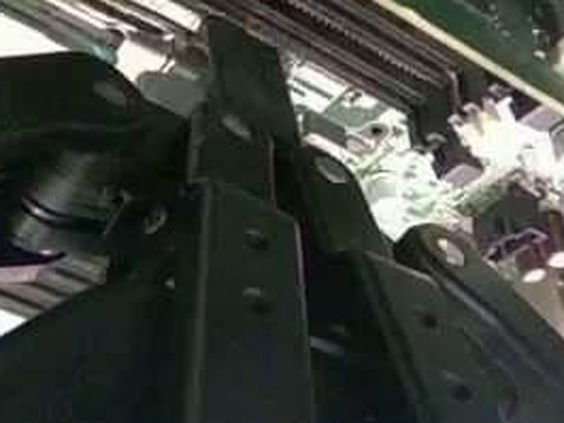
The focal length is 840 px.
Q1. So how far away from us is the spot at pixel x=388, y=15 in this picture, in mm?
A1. Around 158mm.

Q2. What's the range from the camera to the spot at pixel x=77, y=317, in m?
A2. I'd say 0.080m.

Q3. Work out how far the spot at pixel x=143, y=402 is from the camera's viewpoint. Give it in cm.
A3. Depth: 7.5cm.

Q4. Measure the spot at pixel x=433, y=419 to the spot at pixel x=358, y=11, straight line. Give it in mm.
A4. ~93mm

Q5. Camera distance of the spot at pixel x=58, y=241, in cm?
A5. Close to 10.7cm.

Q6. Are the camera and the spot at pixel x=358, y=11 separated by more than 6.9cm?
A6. Yes

